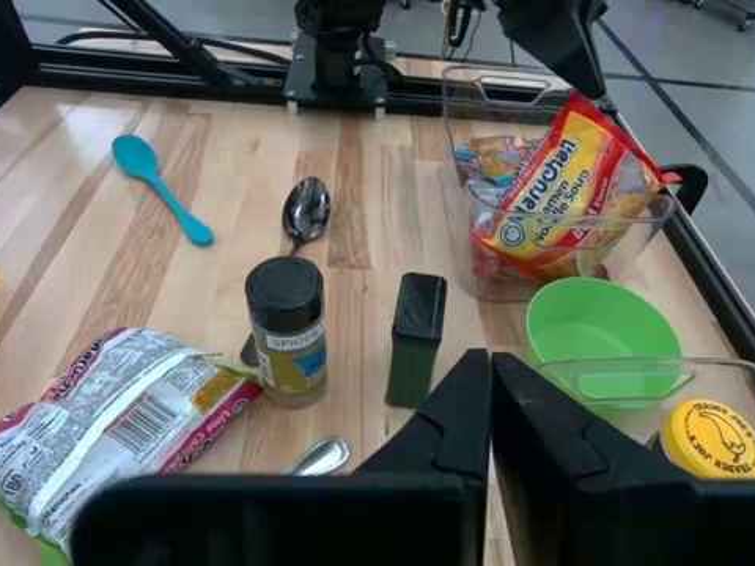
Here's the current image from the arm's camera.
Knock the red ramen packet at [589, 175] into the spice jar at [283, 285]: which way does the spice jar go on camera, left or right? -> left
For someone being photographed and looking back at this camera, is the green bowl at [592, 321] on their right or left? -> left
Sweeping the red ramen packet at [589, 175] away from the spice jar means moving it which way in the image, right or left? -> right
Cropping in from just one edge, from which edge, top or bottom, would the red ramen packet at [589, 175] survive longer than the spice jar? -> bottom
